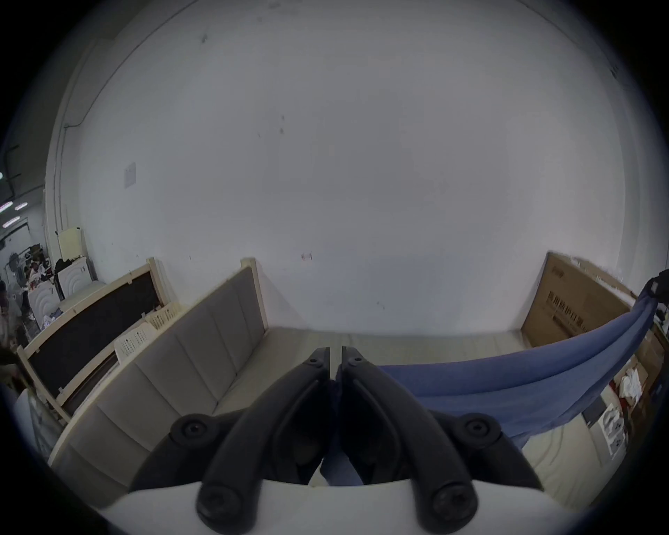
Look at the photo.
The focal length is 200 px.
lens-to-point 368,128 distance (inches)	24.1
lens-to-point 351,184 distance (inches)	27.9
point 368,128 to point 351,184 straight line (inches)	9.2
